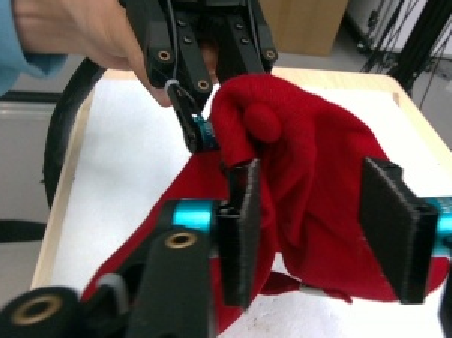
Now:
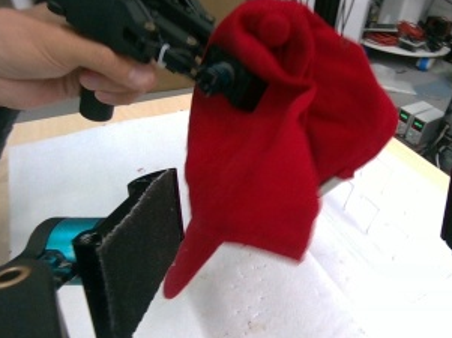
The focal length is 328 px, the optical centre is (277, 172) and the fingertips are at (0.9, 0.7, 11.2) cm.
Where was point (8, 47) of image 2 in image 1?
[90, 19]
